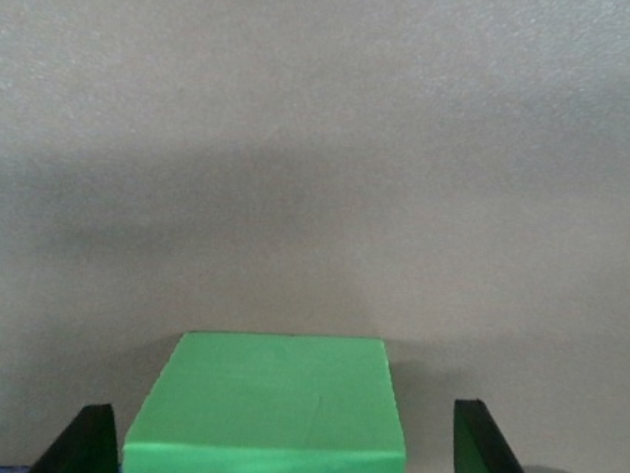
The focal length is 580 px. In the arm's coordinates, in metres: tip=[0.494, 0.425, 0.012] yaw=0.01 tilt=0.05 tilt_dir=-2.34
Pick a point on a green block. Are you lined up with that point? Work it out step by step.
Green block: at (264, 447)
Spot straight below the gripper: (286, 412)
Error right in the picture ≈ 0.001 m
Error up in the picture ≈ 0.019 m (measured parallel to the ground, though from here the point appears below the landing spot)
Picture right, in the arm's axes = (cos(yaw), sin(yaw)) = (cos(0.01), sin(0.01)) = (1.000, 0.010)
Picture up, in the arm's axes = (-sin(yaw), cos(yaw)) = (-0.010, 1.000)
Move = error right * picture right + error up * picture up = 0.001 * (1.000, 0.010) + 0.019 * (-0.010, 1.000) = (0.001, 0.019) m
Target = tip + move = (0.494, 0.425) + (0.001, 0.019) = (0.495, 0.444) m
Distance to move = sqrt(0.001^2 + 0.019^2) = 0.019 m
Lined up (within 0.02 m)? 0.019 < 0.02, so yes
